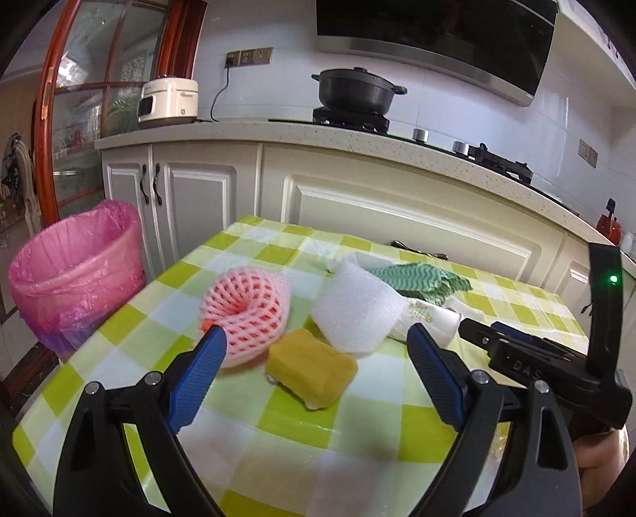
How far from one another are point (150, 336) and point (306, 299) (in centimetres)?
18.8

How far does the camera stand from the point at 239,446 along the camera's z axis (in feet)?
0.445

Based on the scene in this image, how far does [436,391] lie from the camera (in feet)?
0.258

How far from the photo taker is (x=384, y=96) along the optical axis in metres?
0.551

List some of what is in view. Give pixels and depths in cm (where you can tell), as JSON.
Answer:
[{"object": "white foam block", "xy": [359, 314], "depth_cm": 19.6}, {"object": "yellow sponge", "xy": [310, 368], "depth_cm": 17.5}, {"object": "rice cooker", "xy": [169, 102], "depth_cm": 67.9}, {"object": "pink-lined trash bin", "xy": [75, 275]}, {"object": "pink foam fruit net", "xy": [244, 308]}]

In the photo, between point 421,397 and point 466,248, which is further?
point 466,248

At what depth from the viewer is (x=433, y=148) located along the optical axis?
0.412m

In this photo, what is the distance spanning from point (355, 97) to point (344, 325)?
60.5cm

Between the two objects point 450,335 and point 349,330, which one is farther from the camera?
point 450,335

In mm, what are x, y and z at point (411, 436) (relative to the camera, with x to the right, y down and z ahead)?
(77, 144, 153)

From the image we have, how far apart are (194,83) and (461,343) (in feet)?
4.040

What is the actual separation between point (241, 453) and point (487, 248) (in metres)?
0.545

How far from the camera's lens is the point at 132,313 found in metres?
0.224

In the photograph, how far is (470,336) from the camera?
170 mm

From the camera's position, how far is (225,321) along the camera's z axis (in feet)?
0.579

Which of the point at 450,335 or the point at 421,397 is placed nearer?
the point at 421,397

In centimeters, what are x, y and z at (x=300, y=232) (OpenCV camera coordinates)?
(-3.1, -5.5, 46.4)

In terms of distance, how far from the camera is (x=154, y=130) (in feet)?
1.600
